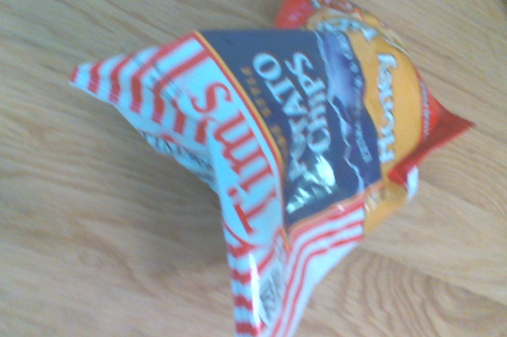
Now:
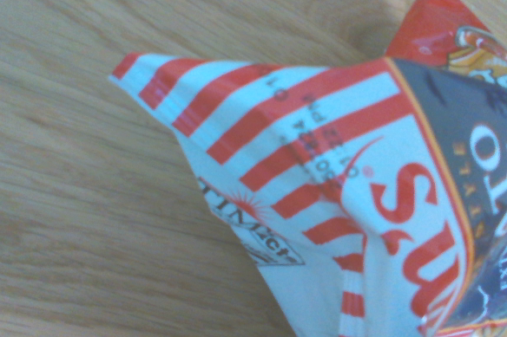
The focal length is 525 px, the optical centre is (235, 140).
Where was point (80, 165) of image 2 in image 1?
[76, 95]
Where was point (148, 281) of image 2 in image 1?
[123, 167]
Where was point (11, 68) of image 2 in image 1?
[32, 36]
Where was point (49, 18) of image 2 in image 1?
[54, 6]
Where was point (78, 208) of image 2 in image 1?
[76, 120]
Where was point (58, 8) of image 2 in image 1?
out of view
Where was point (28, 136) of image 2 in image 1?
[43, 76]
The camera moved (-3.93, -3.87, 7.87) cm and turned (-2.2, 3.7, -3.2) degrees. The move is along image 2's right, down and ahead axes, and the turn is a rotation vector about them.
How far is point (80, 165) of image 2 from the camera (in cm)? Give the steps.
Match in image 1: (76, 95)
Lens distortion: small
With the camera's turn undone = (76, 95) rotated by (2.2, -3.7, 3.2) degrees = (41, 63)
Parallax in y = 63 - 165 = -102 px
Pixels from centre = 63 - 140 = -77 px
Depth = (focal length × move down - pixels from centre × move ahead) / parallax = (525 × (-3.87) - (-77) × 7.87) / (-102) = (-2031.75 - (-605.99)) / (-102) = -1425.76 / (-102) = 14.0 cm
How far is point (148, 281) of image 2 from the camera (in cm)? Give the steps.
Match in image 1: (123, 167)
Lens distortion: small
With the camera's turn undone = (123, 167) rotated by (2.2, -3.7, 3.2) degrees = (86, 140)
Parallax in y = 140 - 281 = -141 px
Pixels from centre = 140 - 140 = 0 px
Depth = (focal length × move down - pixels from centre × move ahead) / parallax = (525 × (-3.87) - 0 × 7.87) / (-141) = (-2031.75 - 0) / (-141) = -2031.75 / (-141) = 14.4 cm
